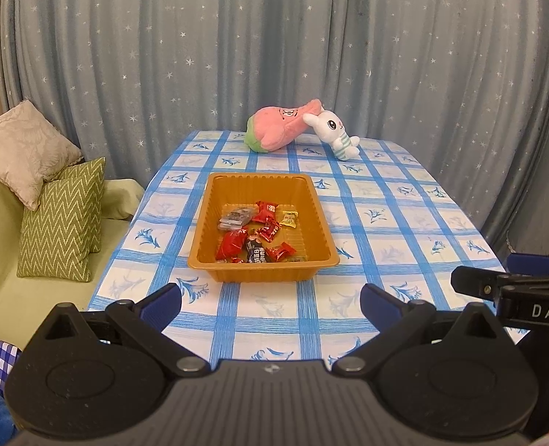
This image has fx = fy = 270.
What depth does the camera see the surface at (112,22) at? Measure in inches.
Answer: 27.2 in
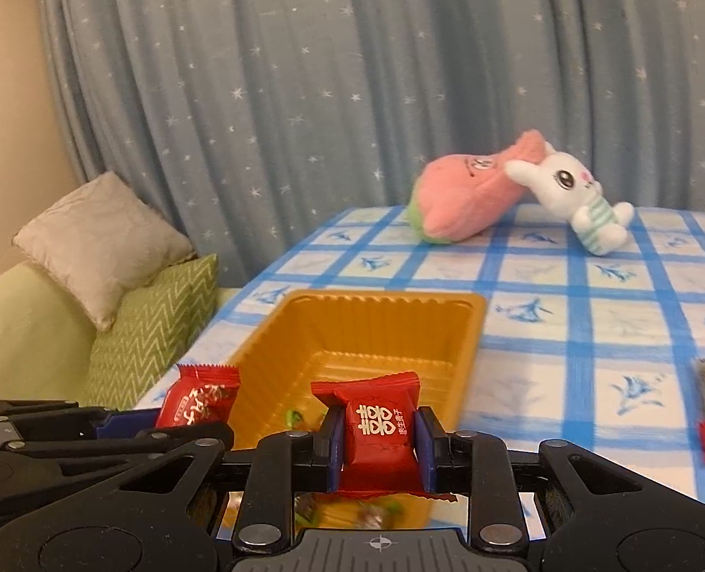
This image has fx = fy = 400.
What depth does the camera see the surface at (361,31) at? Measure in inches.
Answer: 29.1 in
